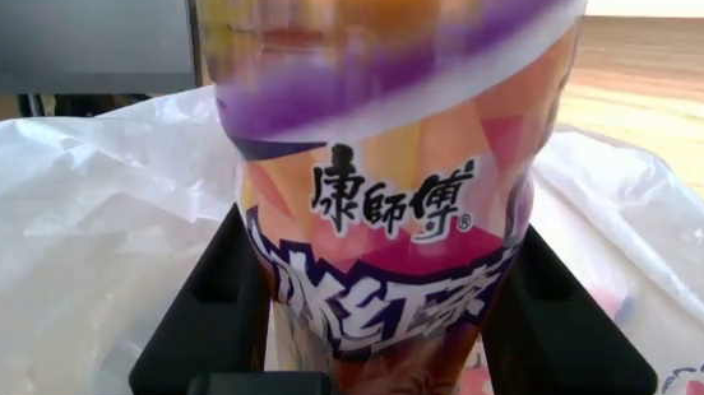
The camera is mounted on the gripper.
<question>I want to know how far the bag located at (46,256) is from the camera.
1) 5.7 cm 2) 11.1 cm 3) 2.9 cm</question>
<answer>2)</answer>
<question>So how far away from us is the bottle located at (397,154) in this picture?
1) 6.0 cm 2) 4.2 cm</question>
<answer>1)</answer>
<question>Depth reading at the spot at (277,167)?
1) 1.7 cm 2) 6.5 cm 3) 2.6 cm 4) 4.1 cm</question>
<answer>2)</answer>
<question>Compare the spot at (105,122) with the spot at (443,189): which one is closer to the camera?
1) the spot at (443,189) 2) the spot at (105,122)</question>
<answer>1)</answer>
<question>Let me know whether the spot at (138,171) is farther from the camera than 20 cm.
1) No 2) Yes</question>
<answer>1)</answer>
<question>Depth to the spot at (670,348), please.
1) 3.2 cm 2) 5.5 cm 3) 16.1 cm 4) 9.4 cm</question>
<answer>3)</answer>
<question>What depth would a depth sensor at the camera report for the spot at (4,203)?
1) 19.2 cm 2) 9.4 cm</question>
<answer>2)</answer>
